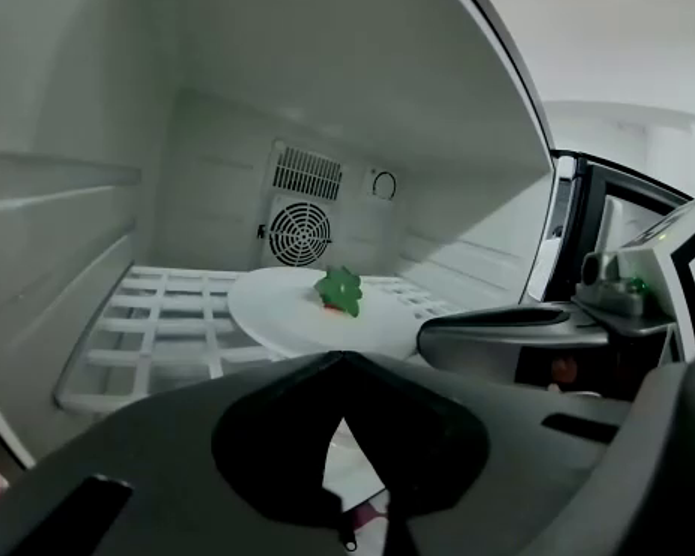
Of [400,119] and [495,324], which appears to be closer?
[495,324]

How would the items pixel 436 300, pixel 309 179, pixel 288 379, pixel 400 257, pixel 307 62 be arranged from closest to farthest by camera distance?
pixel 288 379 < pixel 307 62 < pixel 309 179 < pixel 436 300 < pixel 400 257

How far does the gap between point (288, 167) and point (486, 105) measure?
0.657 feet

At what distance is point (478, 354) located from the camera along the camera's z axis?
0.114 metres

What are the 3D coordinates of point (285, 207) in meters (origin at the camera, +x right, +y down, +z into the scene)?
(-0.070, -0.078, 0.240)

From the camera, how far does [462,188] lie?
0.882 feet

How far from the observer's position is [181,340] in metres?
0.110

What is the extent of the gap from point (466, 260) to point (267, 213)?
0.828ft

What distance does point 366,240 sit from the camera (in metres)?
0.335

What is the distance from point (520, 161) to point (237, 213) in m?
0.305

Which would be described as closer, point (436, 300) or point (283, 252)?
point (283, 252)

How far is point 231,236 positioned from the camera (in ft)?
0.737

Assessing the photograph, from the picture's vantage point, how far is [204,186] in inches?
7.44

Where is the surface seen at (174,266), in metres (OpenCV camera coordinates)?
(-0.180, -0.008, 0.202)

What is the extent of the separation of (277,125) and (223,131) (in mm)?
58

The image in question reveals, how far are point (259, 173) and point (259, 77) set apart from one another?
0.330ft

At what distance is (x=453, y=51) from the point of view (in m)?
0.076

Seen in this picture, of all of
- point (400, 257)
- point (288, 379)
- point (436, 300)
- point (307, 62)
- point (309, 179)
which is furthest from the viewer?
point (400, 257)

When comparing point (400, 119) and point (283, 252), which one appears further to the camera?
point (283, 252)

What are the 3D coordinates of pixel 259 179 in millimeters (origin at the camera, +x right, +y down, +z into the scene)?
(-95, -105, 217)

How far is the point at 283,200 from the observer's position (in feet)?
0.778

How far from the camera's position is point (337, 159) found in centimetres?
25.8

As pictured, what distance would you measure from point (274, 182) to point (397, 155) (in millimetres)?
162
